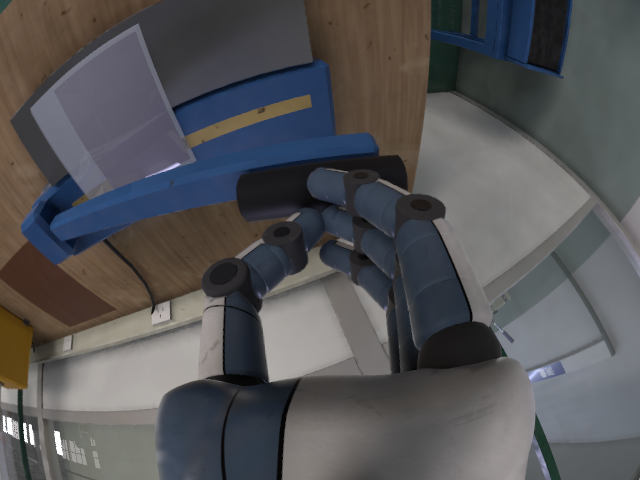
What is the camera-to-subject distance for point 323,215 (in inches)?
5.05

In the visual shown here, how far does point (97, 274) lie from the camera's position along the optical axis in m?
0.360

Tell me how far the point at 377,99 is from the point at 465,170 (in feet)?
1.955

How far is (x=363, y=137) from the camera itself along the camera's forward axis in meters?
0.150

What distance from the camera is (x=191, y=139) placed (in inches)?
8.93

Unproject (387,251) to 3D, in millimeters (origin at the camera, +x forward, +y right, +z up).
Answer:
(98, 28, -5)

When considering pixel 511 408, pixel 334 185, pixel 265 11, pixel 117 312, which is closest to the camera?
pixel 511 408

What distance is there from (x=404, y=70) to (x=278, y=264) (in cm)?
36.9

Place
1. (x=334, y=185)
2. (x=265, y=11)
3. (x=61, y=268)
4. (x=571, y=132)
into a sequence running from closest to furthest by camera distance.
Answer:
(x=334, y=185) → (x=265, y=11) → (x=61, y=268) → (x=571, y=132)

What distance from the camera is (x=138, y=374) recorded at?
0.432 metres

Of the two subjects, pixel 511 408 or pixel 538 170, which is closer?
pixel 511 408

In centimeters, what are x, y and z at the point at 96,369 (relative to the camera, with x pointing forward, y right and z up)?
(43.0, -67.0, -38.8)

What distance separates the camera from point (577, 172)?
26.09 inches

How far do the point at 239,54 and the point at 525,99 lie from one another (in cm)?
142.5

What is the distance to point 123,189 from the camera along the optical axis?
0.162 m

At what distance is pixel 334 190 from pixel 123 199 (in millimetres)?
181

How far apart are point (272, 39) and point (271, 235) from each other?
0.682ft

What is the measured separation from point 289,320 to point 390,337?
0.441 m

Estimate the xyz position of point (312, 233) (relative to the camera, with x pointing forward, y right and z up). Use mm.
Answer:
(120, -4, 3)

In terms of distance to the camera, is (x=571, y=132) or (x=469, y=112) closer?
(x=571, y=132)

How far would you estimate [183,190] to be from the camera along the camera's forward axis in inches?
6.20

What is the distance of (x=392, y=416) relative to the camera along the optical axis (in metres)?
0.026

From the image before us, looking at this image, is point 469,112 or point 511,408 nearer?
point 511,408
